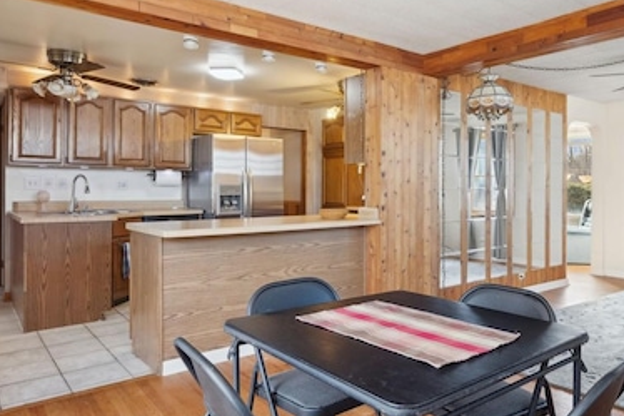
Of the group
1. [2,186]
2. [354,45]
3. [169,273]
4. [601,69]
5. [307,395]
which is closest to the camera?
[307,395]

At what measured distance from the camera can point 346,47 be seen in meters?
3.87

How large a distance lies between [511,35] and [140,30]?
9.66 ft

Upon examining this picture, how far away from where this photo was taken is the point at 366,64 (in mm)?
4080

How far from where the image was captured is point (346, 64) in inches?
162

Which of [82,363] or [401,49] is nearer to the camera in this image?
[82,363]

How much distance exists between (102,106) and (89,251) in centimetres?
186

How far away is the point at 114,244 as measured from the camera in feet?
16.5

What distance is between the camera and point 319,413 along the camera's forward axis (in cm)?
179

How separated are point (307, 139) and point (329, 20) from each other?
12.9 feet

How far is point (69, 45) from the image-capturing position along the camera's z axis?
4457 millimetres

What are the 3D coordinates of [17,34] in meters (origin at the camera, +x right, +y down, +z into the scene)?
(-2.37, -1.42, 4.17)

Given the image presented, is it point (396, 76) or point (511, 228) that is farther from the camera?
point (511, 228)

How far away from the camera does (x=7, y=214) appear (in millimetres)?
5333

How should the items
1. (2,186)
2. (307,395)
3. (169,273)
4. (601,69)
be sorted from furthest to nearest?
(2,186)
(601,69)
(169,273)
(307,395)

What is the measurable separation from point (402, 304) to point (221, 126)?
193 inches

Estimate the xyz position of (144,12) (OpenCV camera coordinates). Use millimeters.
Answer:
(-992, -1179, 3001)

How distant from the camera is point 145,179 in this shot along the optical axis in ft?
20.9

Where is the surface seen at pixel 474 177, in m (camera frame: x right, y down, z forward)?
(1.76, -0.33, 5.06)

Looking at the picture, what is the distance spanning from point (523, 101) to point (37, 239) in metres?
5.17

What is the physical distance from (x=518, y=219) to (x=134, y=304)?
426cm

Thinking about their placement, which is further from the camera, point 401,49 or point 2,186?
point 2,186

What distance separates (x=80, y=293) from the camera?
15.1 feet
